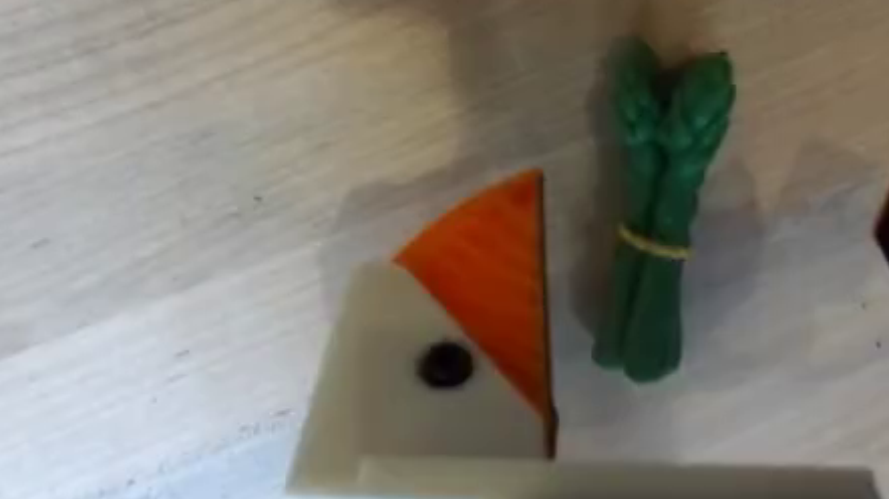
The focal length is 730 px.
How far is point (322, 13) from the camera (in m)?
0.202
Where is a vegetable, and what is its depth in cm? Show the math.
Location: (658, 214)
Edges: (626, 375), (677, 64)
Size in pixels = sqrt((677 - 626)^2 + (375 - 64)^2) = 315 px
True size ≈ 9.7 cm
Distance = focal length * true size / size in pixels = 730 * 9.7 / 315 = 22.5 cm
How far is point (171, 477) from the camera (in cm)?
21.4
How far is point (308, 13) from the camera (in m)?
0.202
